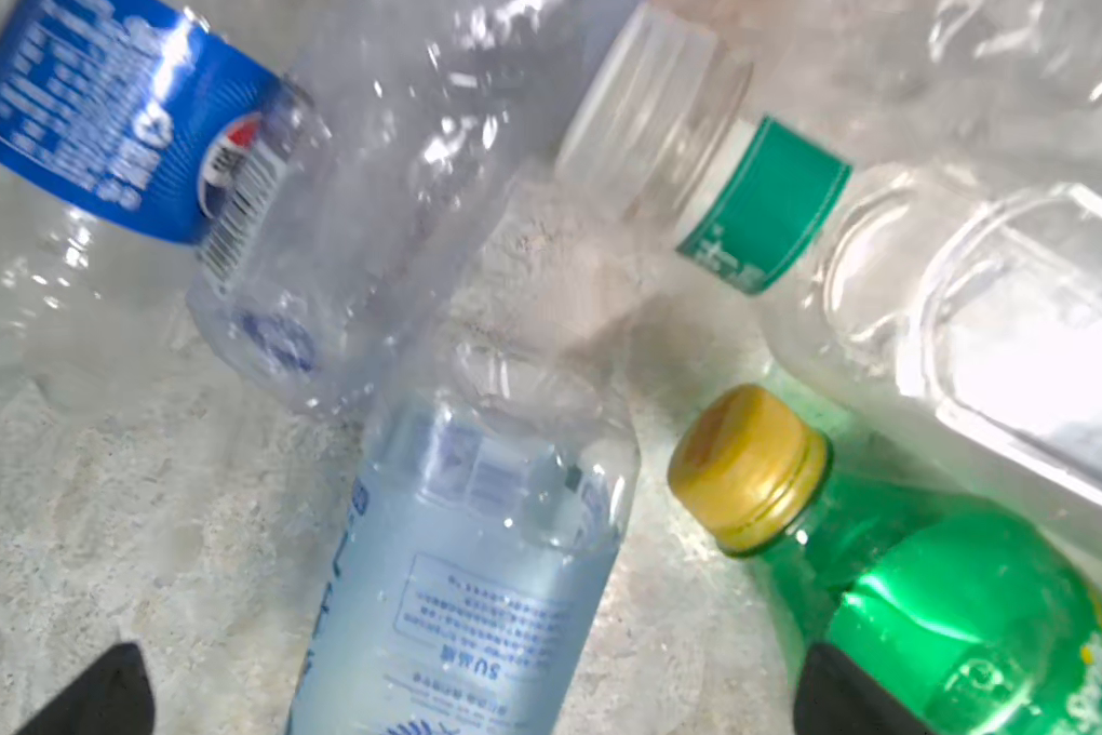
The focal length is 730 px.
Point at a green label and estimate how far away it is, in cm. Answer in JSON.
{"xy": [762, 223], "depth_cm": 13.7}
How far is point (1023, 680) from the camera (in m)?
0.130
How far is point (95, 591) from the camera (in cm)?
22.0
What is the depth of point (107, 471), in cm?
21.5
